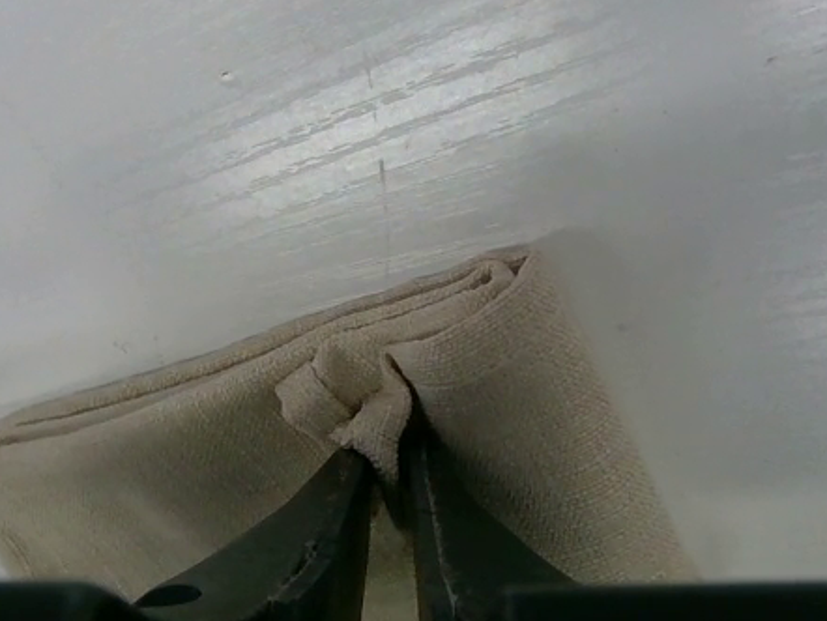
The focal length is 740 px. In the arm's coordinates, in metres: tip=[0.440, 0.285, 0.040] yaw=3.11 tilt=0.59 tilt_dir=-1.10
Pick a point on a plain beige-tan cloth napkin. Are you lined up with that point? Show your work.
Plain beige-tan cloth napkin: at (111, 485)
Going straight down, the gripper lands at: (391, 456)
Gap right in the picture ≈ -0.073 m
Gap up in the picture ≈ -0.020 m
Picture right, in the arm's axes = (cos(yaw), sin(yaw)) = (cos(3.11), sin(3.11)) = (-1.000, 0.032)
Picture up, in the arm's axes = (-sin(yaw), cos(yaw)) = (-0.032, -1.000)
Move = gap right × picture right + gap up × picture up = -0.073 × (-1.000, 0.032) + (-0.020) × (-0.032, -1.000) = (0.074, 0.018) m
Target = tip + move = (0.440, 0.285) + (0.074, 0.018) = (0.514, 0.303) m
Length of the move = √(0.074² + 0.018²) = 0.076 m
Lined up (within 0.02 m)? 0.076 ≥ 0.02, so no
